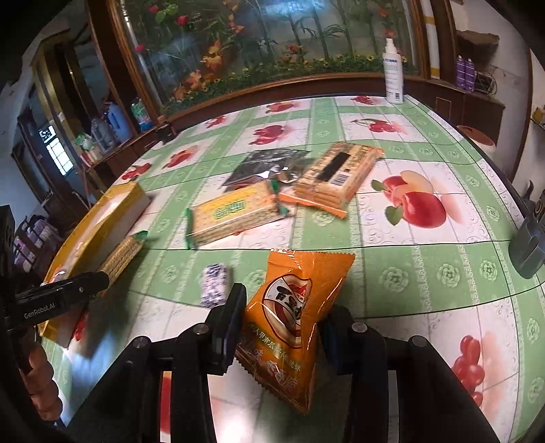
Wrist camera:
1. Which is closer: the spot at (322, 65), the spot at (405, 239)? Reply in plain English.
That's the spot at (405, 239).
2. Less than 40 centimetres between the lens and the spot at (140, 289)?
yes
3. what's the real distance the spot at (322, 65) to the spot at (266, 139)
Answer in centimeters. Reply in plain English.
My estimate is 99.4 centimetres.
4. Distance from camera: which is greater, the spot at (238, 84) or the spot at (244, 313)? Reply in plain English.
The spot at (238, 84).
5. Measured from the camera, is the spot at (375, 88) farther than the spot at (266, 139)?
yes
6. Please compute the straight-line distance between the spot at (375, 88) and the spot at (140, 289). Answer in centimeters. Reply in plain English.
About 131.8 centimetres apart.
